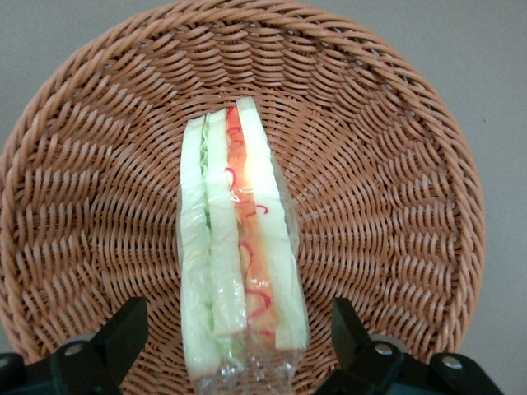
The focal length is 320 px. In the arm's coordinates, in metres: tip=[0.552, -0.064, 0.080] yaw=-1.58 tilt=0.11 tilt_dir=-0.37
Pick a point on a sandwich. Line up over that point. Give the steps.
Sandwich: at (239, 247)
Going straight down, the gripper lands at: (242, 303)
Gap right in the image ≈ 0.000 m
Gap up in the image ≈ 0.035 m
Image right, in the arm's axes = (cos(yaw), sin(yaw)) = (cos(-1.58), sin(-1.58)) = (-0.009, -1.000)
Image up, in the arm's axes = (-sin(yaw), cos(yaw)) = (1.000, -0.009)
Move = gap right × image right + gap up × image up = 0.000 × (-0.009, -1.000) + 0.035 × (1.000, -0.009) = (0.035, 0.000) m
New position = tip + move = (0.552, -0.064) + (0.035, 0.000) = (0.587, -0.064) m
Distance to move = √(0.035² + 0.000²) = 0.035 m
Lined up already (within 0.02 m)? 0.035 ≥ 0.02, so no
